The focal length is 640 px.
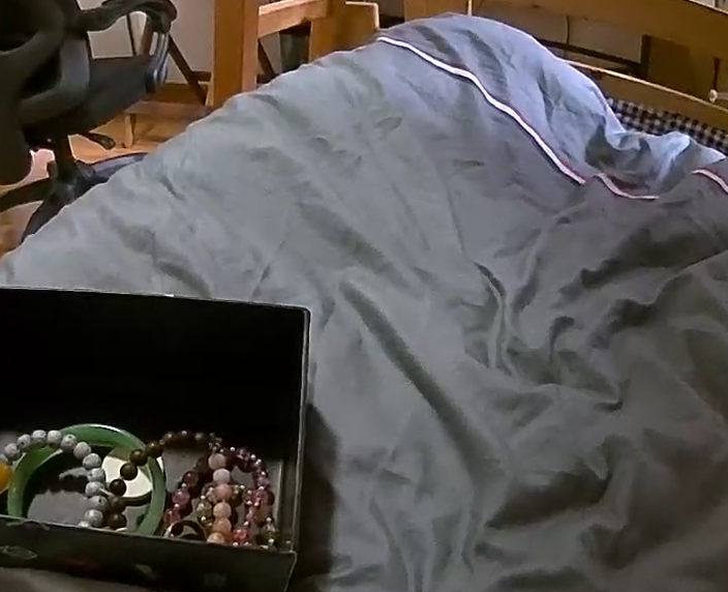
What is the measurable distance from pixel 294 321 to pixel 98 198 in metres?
0.22

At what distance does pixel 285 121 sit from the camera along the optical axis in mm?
495

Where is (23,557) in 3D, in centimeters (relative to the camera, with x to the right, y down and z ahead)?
(-13.5, 10.3, 21.5)

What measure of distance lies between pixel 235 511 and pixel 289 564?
0.228ft

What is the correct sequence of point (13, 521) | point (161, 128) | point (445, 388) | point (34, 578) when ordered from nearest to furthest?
point (13, 521), point (34, 578), point (445, 388), point (161, 128)

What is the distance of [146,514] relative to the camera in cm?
25.8

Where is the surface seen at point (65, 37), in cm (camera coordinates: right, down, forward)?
(-61.0, -61.2, 125.0)

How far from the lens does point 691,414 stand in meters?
0.32

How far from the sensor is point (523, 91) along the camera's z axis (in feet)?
2.02

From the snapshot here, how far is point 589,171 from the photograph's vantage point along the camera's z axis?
1.938ft

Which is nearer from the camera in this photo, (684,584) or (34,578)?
(34,578)

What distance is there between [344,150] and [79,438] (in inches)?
11.72

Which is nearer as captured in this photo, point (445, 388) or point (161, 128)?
point (445, 388)

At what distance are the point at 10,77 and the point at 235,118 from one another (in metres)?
1.03

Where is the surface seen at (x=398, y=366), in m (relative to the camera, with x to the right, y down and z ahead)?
(0.019, 0.037, 0.342)

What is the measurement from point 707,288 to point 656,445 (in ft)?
0.56

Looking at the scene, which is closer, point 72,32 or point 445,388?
point 445,388

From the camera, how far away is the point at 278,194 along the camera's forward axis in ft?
1.43

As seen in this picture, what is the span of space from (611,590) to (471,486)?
84mm

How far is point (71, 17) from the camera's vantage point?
124.3cm

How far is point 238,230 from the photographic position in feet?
1.33

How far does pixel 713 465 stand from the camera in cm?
28.8

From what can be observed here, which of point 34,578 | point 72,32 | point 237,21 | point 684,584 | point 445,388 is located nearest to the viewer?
point 34,578
